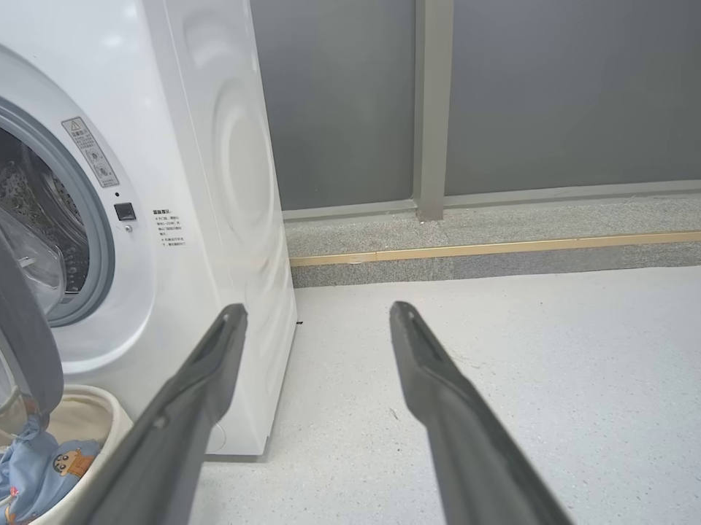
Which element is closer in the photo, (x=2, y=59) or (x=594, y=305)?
(x=2, y=59)

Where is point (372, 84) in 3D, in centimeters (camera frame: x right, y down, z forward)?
(7.4, -61.2, 129.2)

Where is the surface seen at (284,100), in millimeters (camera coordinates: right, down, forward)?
(-233, -567, 1293)

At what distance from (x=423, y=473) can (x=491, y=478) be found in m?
0.660

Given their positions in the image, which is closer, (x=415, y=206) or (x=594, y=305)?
(x=594, y=305)

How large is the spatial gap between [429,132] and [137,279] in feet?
3.539

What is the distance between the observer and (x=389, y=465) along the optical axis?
0.633 meters

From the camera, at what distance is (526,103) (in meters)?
1.349

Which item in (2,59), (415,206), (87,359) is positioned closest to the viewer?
(2,59)

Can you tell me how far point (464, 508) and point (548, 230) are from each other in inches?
52.62

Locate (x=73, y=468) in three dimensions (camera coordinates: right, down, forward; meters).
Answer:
(-0.392, 0.291, 0.450)

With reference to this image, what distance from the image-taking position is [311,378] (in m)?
0.842

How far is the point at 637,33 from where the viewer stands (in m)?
1.267

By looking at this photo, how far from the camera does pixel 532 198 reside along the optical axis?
1.464 m

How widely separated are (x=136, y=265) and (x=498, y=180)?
134.5 cm

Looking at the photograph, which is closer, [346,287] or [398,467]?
[398,467]

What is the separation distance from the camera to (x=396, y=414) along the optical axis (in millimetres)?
738

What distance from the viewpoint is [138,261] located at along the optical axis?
1.565 feet

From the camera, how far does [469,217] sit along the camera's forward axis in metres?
1.379

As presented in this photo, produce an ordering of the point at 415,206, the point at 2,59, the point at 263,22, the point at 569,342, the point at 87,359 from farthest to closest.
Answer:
the point at 415,206, the point at 263,22, the point at 569,342, the point at 87,359, the point at 2,59

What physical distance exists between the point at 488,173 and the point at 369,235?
1.758ft

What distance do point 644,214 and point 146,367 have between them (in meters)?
1.575

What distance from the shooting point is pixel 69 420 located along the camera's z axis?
1.811 ft
